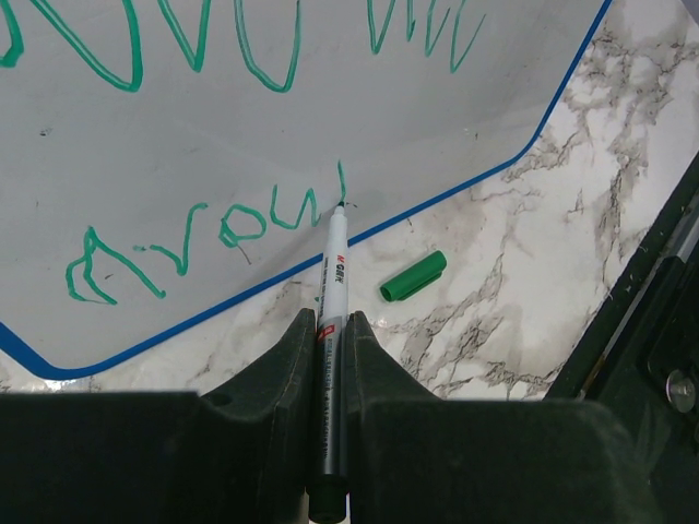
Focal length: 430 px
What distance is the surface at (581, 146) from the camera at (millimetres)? It's roughly 324 mm from the lens.
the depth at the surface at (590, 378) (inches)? Depth: 11.4 in.
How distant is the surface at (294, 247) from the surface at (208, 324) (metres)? roughly 0.055 m
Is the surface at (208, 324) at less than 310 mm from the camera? yes
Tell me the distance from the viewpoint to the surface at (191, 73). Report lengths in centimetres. The depth is 11.4 cm.
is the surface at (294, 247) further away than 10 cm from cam yes
